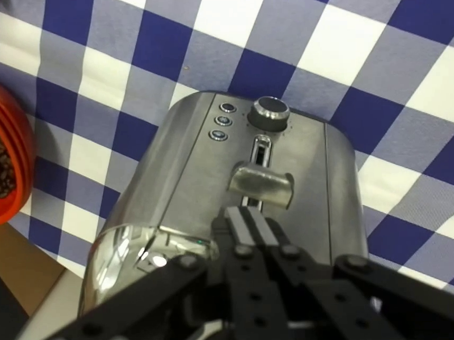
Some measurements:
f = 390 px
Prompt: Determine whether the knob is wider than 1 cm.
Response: yes

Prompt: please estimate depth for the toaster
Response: 23.8 cm

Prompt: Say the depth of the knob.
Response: 25.4 cm

